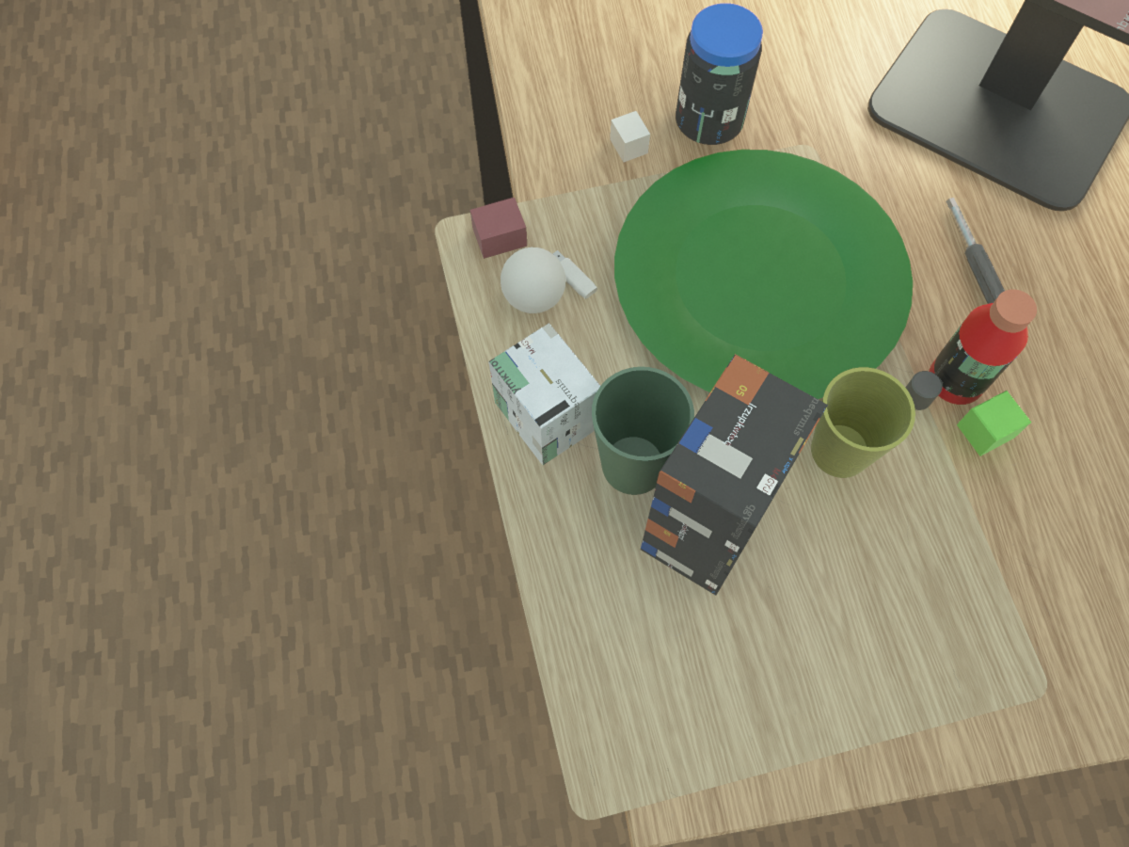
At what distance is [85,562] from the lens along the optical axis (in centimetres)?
163.3

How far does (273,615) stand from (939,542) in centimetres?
112.9

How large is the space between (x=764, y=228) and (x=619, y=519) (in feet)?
1.023

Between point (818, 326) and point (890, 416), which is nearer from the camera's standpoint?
point (890, 416)

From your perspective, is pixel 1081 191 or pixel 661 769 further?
pixel 1081 191

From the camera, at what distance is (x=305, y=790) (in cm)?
149.4

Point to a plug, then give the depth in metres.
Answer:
(576, 277), 0.889 metres

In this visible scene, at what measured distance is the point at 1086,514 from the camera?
81.0 centimetres

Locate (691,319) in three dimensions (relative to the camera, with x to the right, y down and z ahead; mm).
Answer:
(111, -91, 875)

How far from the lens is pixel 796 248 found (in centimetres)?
90.6

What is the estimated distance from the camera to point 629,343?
87.2cm

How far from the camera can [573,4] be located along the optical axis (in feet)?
3.379

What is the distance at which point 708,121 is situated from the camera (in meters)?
0.922

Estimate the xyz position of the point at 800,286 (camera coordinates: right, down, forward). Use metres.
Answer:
(0.211, -0.122, 0.890)

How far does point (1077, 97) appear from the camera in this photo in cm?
96.9

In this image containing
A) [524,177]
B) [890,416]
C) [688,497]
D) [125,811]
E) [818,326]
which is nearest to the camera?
[688,497]

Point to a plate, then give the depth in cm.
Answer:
(762,270), 89.6 cm

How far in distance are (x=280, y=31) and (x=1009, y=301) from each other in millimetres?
1788

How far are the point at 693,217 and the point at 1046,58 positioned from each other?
352 millimetres
